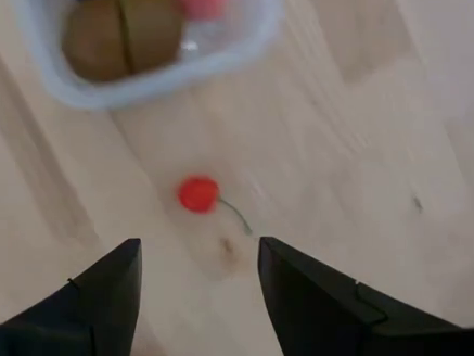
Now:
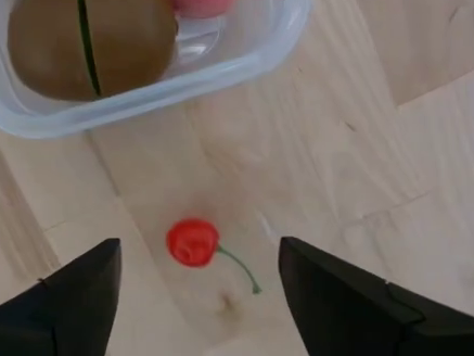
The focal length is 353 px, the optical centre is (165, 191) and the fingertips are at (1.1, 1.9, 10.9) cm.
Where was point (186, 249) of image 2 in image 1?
[192, 201]
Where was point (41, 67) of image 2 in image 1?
[88, 58]
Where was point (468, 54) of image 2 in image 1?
[394, 45]
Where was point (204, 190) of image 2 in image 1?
[205, 153]
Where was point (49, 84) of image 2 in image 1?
[93, 70]
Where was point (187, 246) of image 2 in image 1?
[192, 199]
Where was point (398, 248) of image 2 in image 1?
[354, 195]
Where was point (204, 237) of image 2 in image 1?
[206, 192]
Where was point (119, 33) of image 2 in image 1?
[146, 29]
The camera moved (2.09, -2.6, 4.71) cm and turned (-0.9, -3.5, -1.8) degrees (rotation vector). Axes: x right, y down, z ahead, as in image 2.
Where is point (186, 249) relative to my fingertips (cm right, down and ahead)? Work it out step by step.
In image 1: (192, 201)
Lens distortion: small
Corrected for the turn = (192, 201) rotated by (0.9, 3.5, 1.8) degrees = (214, 197)
Parallax in y = 197 − 249 = -52 px
Pixels from centre = 197 − 191 = 6 px
Depth = (focal length × move down − pixels from centre × move ahead) / parallax = (353 × (-2.6) − 6 × 4.71) / (-52) = (-917.8 − 28.26) / (-52) = -946.06 / (-52) = 18.2 cm
Right of the camera = (x − centre x) × depth / focal length = (186 − 165) × 18.2 / 353 = 1.1 cm
Down from the camera = (y − centre y) × depth / focal length = (249 − 191) × 18.2 / 353 = 3.0 cm
From the fingertips = (right, down, depth) − fingertips = (1.1, 3.0, 18.2) − (1.1, 1.9, 10.9) = (0.0, 1.1, 7.3) cm
Would closing now pinch that exact spot? no
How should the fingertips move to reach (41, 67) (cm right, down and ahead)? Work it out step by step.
In image 1: (88, 58)
Lens distortion: small
Corrected for the turn = (88, 58) rotated by (0.9, 3.5, 1.8) degrees = (114, 51)
Parallax in x = 114 − 41 = 73 px
Pixels from centre = 114 − 165 = -51 px
Depth = (focal length × move right − pixels from centre × move ahead) / parallax = (353 × 2.09 − (-51) × 4.71) / 73 = (737.77 − (-240.21)) / 73 = 977.98 / 73 = 13.4 cm
Right of the camera = (x − centre x) × depth / focal length = (41 − 165) × 13.4 / 353 = -4.7 cm
Down from the camera = (y − centre y) × depth / focal length = (67 − 191) × 13.4 / 353 = -4.7 cm
From the fingertips = (right, down, depth) − fingertips = (-4.7, -4.7, 13.4) − (1.1, 1.9, 10.9) = (-5.8, -6.6, 2.5) cm
Would closing now pinch that exact spot? no
